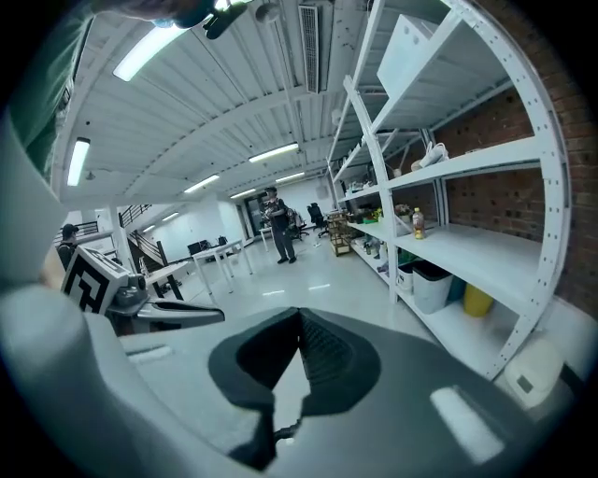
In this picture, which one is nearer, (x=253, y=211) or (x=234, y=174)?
(x=234, y=174)

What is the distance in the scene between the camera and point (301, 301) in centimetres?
151.8

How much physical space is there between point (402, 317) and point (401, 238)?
24.90 inches

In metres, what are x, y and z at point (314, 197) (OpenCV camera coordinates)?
(0.513, -1.557, 5.164)

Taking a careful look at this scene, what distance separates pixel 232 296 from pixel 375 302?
6.415 ft

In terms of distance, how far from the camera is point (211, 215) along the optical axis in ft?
17.246

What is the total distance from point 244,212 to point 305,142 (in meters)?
3.623

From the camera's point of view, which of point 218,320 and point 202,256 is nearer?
point 218,320

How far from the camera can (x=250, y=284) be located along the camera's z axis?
2285mm

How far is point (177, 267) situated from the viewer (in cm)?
128.6

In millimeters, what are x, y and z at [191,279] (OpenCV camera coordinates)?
(-3092, 1154, 3309)

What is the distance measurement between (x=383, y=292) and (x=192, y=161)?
4.397 meters

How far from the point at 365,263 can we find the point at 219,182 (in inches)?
204.74

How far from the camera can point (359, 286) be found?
1.507 meters

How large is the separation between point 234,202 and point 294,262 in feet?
13.860

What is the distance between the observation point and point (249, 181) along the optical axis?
526.8 cm

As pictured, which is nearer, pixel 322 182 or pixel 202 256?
pixel 202 256

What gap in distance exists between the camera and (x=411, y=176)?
0.583m

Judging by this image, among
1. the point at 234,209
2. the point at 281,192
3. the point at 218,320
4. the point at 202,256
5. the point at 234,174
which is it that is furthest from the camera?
the point at 234,209

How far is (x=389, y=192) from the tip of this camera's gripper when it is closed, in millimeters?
1076

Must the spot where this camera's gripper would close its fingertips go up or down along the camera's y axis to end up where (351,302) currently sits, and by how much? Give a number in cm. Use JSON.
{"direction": "down", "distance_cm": 57.5}

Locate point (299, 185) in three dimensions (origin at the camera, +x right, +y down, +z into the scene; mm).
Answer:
(-48, -1997, 5062)

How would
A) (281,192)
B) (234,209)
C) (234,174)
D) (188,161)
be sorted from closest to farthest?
(188,161)
(234,174)
(281,192)
(234,209)

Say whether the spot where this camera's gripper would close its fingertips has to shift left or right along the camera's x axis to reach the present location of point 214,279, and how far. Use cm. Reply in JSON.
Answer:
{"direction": "left", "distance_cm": 200.2}

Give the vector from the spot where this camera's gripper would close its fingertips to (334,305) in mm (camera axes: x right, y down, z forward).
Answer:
(345, 611, 1192)

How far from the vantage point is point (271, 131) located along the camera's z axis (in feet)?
8.439

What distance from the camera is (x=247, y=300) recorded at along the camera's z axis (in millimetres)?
1783
